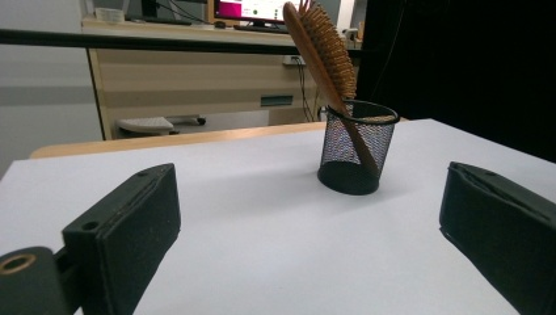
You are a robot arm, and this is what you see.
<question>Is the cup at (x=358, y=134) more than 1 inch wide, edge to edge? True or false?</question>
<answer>true</answer>
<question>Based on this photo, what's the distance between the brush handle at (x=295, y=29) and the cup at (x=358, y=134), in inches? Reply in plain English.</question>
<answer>The cup at (x=358, y=134) lies at a distance from the brush handle at (x=295, y=29) of about 5.1 inches.</answer>
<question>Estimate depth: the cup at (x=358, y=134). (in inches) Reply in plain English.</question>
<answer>From the viewpoint of this photo, the cup at (x=358, y=134) is 12.5 inches away.</answer>
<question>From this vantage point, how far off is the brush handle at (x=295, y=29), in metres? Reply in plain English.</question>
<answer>From the viewpoint of this photo, the brush handle at (x=295, y=29) is 0.275 metres away.</answer>
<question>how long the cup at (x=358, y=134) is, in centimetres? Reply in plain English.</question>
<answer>The length of the cup at (x=358, y=134) is about 12.4 centimetres.</answer>
